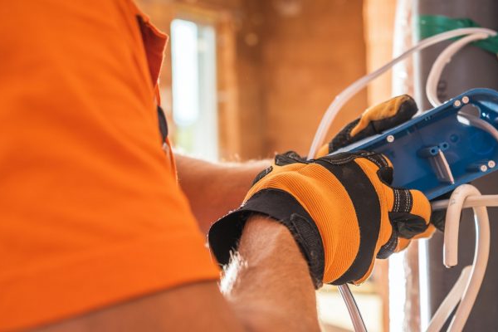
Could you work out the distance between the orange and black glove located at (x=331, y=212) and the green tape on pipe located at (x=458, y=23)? around 25.2 centimetres
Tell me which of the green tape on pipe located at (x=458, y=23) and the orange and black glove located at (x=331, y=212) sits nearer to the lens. the orange and black glove
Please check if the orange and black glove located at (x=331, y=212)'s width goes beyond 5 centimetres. yes
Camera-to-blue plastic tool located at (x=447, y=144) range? around 69.7 centimetres
